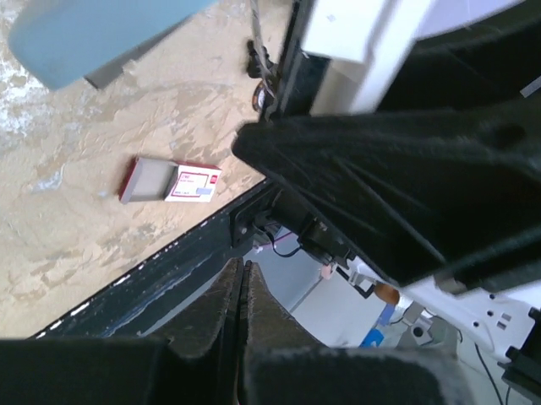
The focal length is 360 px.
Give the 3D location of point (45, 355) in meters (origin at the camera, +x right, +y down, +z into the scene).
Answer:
(-0.020, 0.014, 0.032)

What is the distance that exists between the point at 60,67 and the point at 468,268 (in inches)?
5.37

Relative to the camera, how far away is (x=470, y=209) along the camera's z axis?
0.364ft

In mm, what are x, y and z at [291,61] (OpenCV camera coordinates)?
(6, -41, 105)

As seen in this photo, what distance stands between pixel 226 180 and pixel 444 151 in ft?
1.151

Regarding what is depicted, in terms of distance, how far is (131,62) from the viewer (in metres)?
0.254

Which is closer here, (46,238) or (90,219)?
(46,238)

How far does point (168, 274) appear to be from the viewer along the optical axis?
0.425m

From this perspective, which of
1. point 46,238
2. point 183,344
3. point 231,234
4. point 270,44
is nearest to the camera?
point 183,344

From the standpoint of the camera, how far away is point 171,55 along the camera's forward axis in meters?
0.278

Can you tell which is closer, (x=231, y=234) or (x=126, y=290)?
(x=126, y=290)

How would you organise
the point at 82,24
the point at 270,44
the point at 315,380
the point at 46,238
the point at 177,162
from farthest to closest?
the point at 270,44, the point at 177,162, the point at 46,238, the point at 82,24, the point at 315,380

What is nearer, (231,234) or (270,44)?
(270,44)

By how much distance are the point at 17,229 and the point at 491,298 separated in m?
0.446

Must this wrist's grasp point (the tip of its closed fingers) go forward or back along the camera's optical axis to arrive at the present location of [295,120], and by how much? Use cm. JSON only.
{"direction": "back", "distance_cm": 3.2}

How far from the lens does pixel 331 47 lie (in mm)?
96

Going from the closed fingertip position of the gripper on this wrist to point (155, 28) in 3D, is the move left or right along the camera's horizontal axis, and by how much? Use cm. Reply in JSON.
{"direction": "left", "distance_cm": 1.7}

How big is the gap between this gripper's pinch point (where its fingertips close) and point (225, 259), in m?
0.375

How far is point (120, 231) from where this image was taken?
33.1 cm

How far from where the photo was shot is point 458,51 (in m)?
0.118

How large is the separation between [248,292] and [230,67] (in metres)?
0.282

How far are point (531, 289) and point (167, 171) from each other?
378 mm

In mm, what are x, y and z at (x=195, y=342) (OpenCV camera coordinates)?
(-14, 26, 67)

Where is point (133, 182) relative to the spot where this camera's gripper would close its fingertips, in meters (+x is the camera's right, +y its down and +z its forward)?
(-0.105, -0.042, 0.156)

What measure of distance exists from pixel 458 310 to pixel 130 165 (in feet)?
1.201

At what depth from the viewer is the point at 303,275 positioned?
905 mm

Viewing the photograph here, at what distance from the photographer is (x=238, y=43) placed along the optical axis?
1.087 ft
